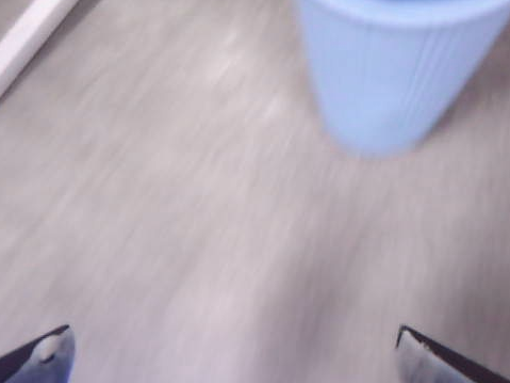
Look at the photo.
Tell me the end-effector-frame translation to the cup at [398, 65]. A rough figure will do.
right: 6 cm, then up: 7 cm, then forward: 7 cm
